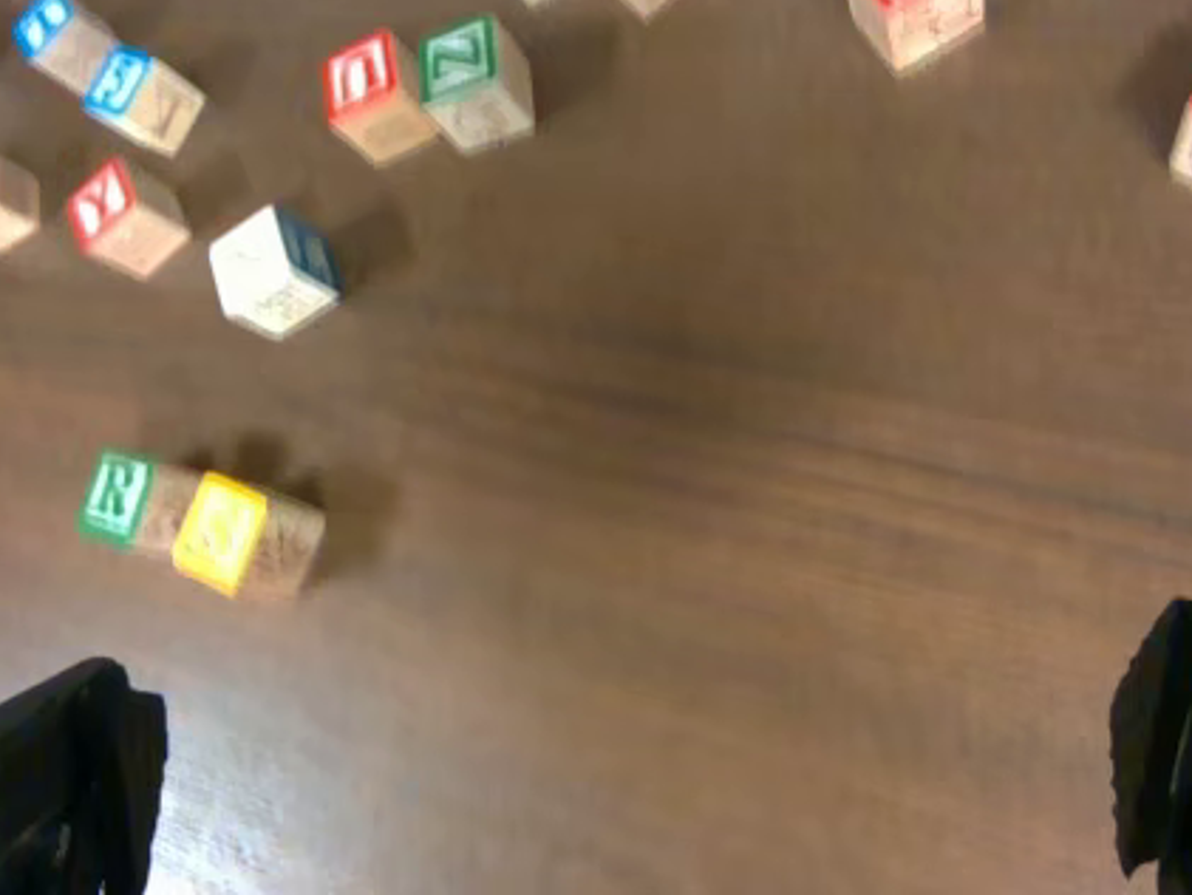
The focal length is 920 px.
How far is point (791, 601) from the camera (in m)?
0.252
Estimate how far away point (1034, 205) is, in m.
0.258
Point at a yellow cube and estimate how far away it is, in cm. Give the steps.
Location: (219, 536)
Edges: (199, 582), (241, 486)
Size in pixels = √((241 - 199)² + (582 - 486)²) = 105 px
Real size ≈ 3.3 cm
Distance from the camera = focal length × real size / size in pixels = 920 × 3.3 / 105 = 28.9 cm
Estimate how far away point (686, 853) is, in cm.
24.3
